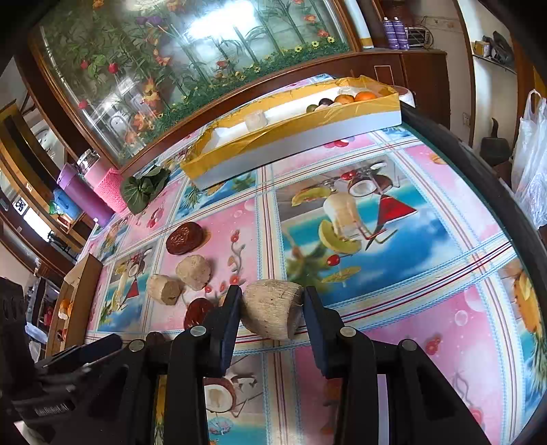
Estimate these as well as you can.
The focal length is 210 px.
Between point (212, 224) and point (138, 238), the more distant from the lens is point (138, 238).
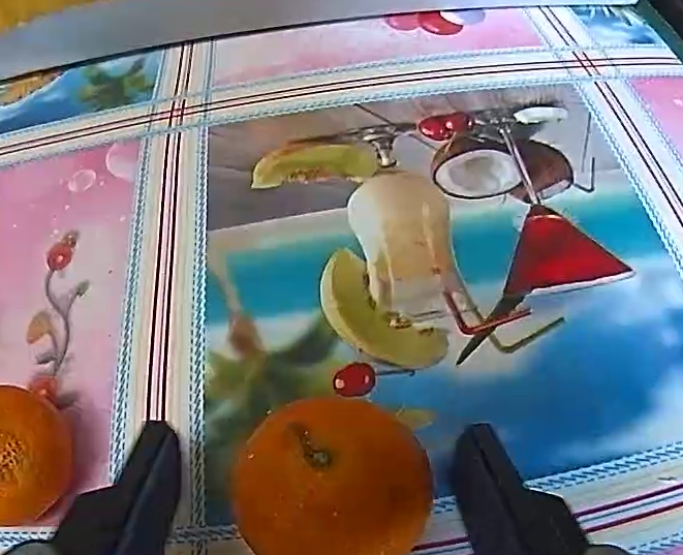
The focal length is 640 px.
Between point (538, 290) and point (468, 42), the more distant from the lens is point (468, 42).
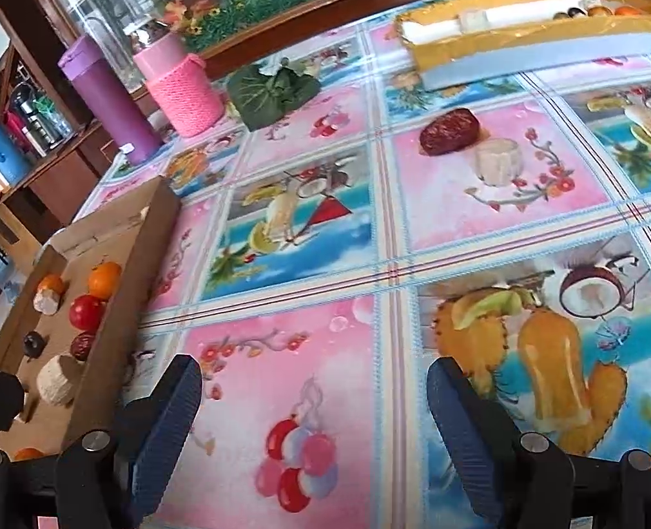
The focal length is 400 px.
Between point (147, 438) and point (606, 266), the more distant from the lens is point (606, 266).
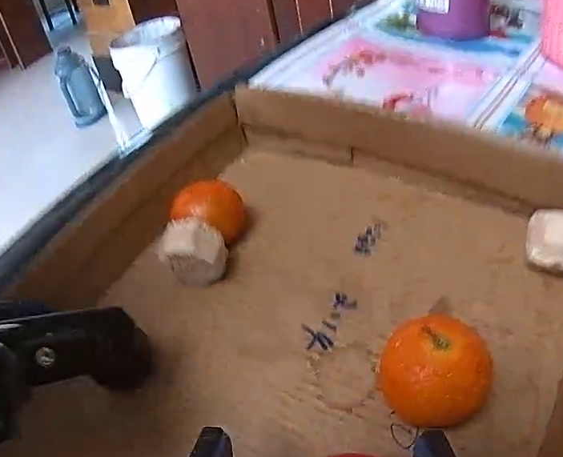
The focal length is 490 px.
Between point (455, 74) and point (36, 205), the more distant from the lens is point (36, 205).
